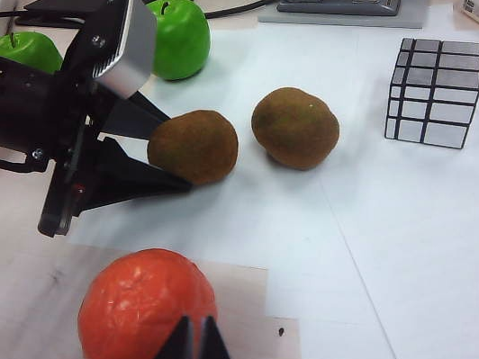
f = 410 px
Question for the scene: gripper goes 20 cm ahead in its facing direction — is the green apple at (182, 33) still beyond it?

Yes

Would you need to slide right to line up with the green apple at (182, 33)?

No

